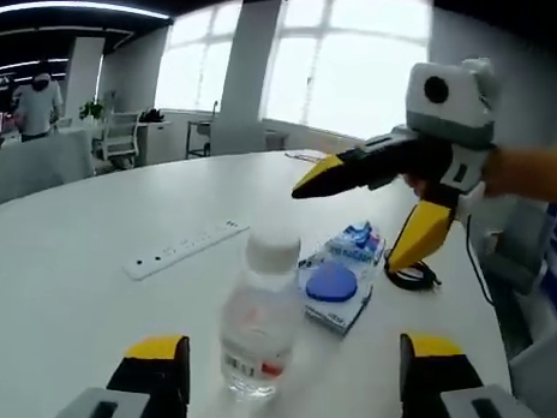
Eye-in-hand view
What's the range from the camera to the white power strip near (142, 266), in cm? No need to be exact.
34 cm.
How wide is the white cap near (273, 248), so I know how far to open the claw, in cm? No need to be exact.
3 cm.
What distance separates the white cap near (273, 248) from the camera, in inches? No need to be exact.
5 in.
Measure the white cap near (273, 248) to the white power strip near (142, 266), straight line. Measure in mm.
313 mm.
